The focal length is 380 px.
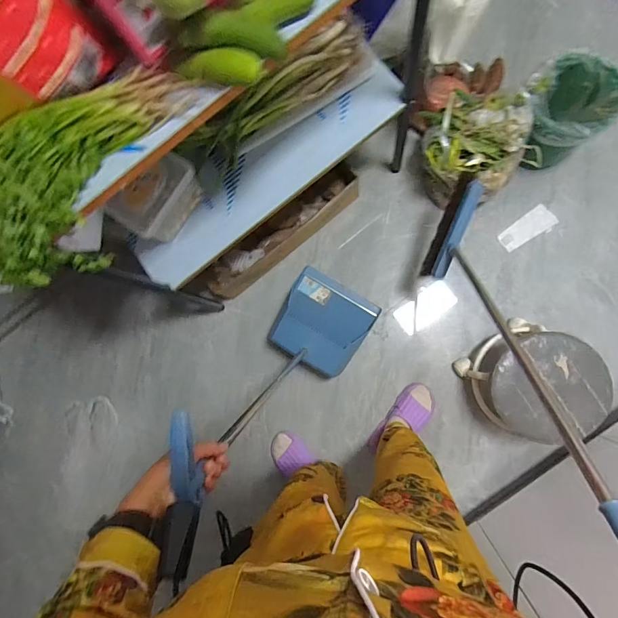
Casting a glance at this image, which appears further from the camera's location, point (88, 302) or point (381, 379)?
point (88, 302)

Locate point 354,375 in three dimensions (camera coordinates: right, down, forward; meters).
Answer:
(0.150, 0.219, 1.240)

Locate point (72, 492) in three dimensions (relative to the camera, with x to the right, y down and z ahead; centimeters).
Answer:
(-75.7, 59.0, 121.4)

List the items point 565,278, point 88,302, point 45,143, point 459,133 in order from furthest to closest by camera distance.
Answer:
point 88,302, point 565,278, point 459,133, point 45,143

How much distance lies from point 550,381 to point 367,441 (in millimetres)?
548

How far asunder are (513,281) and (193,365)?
1096 millimetres

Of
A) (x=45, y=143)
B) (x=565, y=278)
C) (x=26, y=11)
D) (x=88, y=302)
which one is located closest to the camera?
(x=26, y=11)

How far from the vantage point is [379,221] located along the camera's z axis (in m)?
1.298

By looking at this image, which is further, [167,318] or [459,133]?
[167,318]

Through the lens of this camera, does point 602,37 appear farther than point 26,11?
Yes

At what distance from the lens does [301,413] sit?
4.122 ft

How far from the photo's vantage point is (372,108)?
94.5 cm

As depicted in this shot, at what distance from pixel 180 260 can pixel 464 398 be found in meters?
0.948

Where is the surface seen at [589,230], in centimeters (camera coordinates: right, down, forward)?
(90.4, -25.4, 121.9)

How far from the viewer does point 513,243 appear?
1236 millimetres

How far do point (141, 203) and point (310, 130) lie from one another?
45.5cm

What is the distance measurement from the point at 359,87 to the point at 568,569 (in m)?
1.250

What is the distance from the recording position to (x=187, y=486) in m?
0.438

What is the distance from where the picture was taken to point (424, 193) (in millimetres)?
1258

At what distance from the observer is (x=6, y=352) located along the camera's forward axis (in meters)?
1.363

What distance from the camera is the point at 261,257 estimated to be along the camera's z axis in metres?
1.176

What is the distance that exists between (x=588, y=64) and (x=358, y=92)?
2.073ft

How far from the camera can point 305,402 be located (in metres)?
1.254
